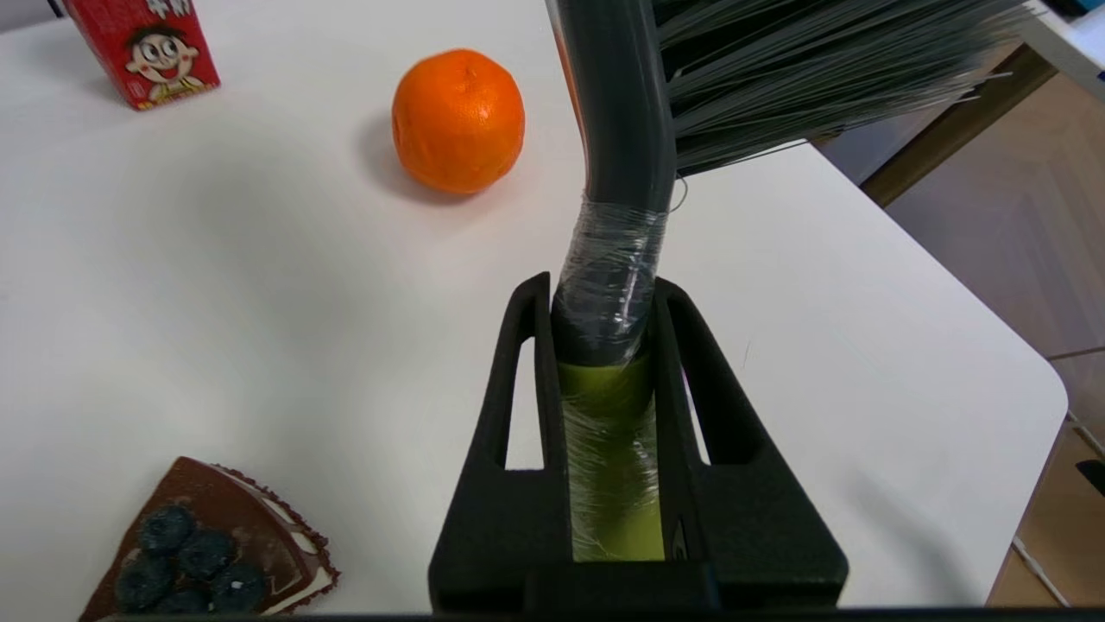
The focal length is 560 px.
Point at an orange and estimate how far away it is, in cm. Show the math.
Pixel: (457, 122)
Endpoints: (458, 48), (458, 196)
Span in pixels = 196 - 48 = 148 px
Actual span ≈ 7.6 cm
Distance = focal length * actual span / span in pixels = 560 * 7.6 / 148 = 28.8 cm
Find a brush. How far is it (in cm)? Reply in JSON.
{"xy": [609, 450], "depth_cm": 11.2}
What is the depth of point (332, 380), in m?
0.28
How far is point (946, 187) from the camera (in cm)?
173.2
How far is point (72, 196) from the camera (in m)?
0.29
